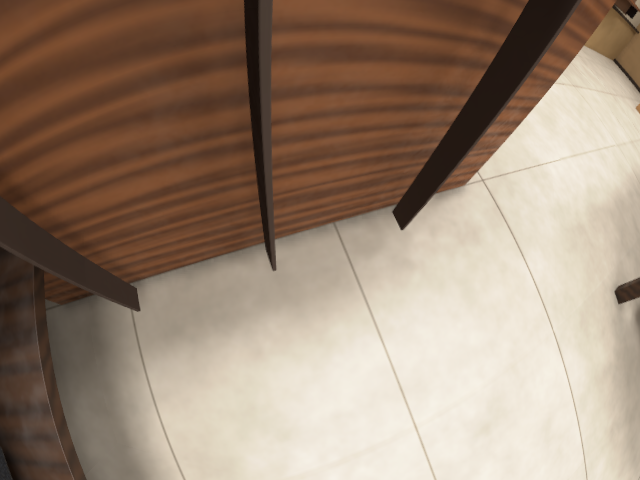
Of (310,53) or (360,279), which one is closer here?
(310,53)

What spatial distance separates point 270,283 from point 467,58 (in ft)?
2.134

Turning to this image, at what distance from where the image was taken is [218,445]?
57.2cm

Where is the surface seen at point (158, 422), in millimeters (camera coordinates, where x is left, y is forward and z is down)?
(398, 569, 450)

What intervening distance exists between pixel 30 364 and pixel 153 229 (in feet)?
1.114

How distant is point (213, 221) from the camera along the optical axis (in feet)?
1.911

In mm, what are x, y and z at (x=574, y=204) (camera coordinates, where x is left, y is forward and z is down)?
(-1171, 1025, -163)

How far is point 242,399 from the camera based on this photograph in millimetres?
626

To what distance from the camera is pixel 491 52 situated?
14.60 inches

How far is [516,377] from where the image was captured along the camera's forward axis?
2.333 feet

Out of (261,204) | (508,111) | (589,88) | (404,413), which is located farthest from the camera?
(589,88)

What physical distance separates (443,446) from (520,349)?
383mm

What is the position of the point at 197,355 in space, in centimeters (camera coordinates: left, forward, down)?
(29.8, 65.1, 28.1)

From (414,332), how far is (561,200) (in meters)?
0.958

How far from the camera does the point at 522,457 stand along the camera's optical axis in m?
0.609

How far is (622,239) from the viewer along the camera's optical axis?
1.016 m

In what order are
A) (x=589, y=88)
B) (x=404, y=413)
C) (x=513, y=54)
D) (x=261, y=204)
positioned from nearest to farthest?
1. (x=513, y=54)
2. (x=261, y=204)
3. (x=404, y=413)
4. (x=589, y=88)

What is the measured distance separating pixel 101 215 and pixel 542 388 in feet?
4.079

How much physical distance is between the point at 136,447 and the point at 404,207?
92.8 centimetres

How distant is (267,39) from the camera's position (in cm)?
17.6

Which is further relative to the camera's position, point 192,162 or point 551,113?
point 551,113

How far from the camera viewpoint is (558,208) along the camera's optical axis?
3.257 ft

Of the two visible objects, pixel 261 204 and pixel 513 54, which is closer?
pixel 513 54
